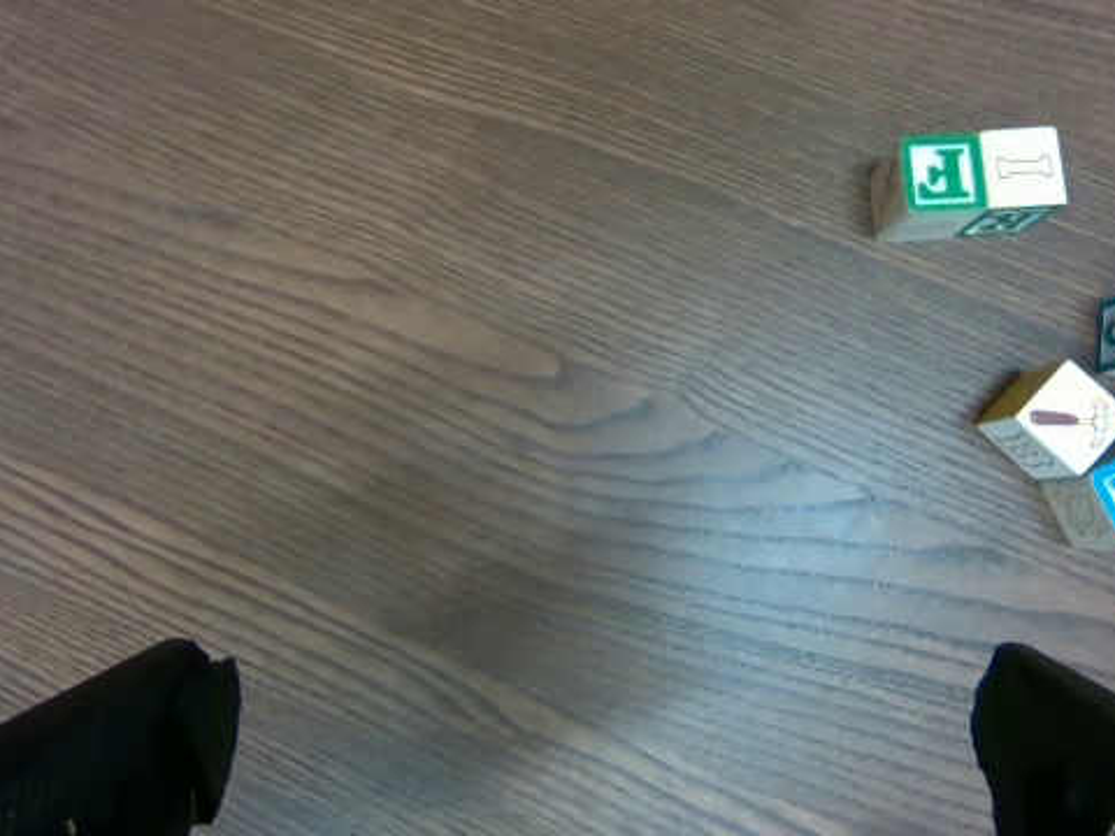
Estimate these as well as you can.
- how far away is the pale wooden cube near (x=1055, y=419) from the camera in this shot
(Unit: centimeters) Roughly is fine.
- about 27 centimeters
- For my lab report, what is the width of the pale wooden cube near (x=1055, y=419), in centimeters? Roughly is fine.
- about 4 centimeters
